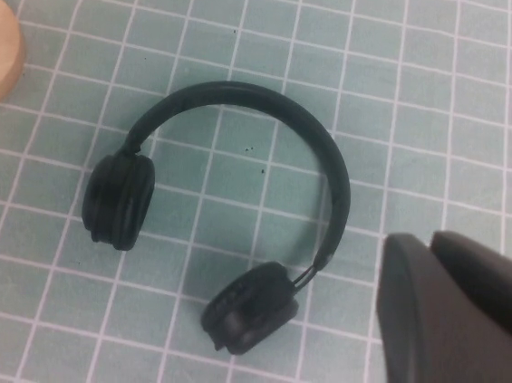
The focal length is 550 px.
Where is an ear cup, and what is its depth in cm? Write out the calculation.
Location: (120, 187)
Opposite edges: (103, 242), (130, 155)
Size in the image = sqrt((130 - 103)^2 + (242 - 155)^2) = 91 px
Actual size: about 6.6 cm
Distance from the camera = focal length * actual size / size in the image = 550 * 6.6 / 91 = 39.9 cm
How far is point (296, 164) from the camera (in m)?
0.461
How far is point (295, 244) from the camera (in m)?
0.435
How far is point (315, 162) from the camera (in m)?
0.462
